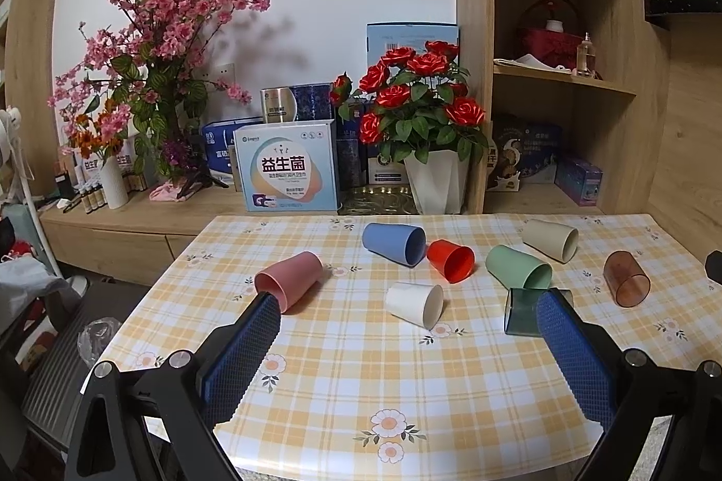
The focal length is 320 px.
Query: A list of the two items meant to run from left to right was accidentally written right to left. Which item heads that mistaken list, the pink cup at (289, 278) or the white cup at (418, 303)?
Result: The white cup.
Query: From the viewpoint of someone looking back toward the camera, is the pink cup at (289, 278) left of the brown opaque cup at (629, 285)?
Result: No.
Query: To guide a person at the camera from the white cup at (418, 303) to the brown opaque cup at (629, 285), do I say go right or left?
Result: Right.
